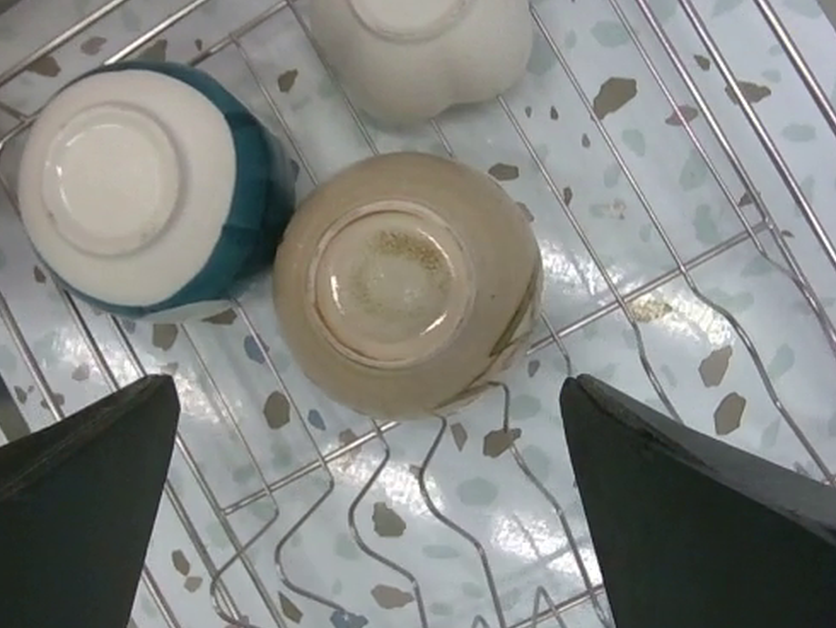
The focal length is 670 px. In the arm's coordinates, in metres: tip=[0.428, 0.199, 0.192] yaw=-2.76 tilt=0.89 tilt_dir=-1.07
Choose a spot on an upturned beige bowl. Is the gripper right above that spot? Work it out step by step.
Upturned beige bowl: pixel (405, 282)
Where the gripper would land: (405, 360)
Gap right in the image ≈ 0.000 m
Gap up in the image ≈ 0.027 m
Image right, in the arm's axes = (cos(yaw), sin(yaw)) = (cos(-2.76), sin(-2.76)) = (-0.928, -0.372)
Image up, in the arm's axes = (-sin(yaw), cos(yaw)) = (0.372, -0.928)
Move = gap right × image right + gap up × image up = 0.000 × (-0.928, -0.372) + 0.027 × (0.372, -0.928) = (0.010, -0.025) m
New position = tip + move = (0.428, 0.199) + (0.010, -0.025) = (0.438, 0.174) m
Distance to move = √(0.010² + (-0.025)²) = 0.027 m
Lined up (within 0.02 m)? 0.027 ≥ 0.02, so no
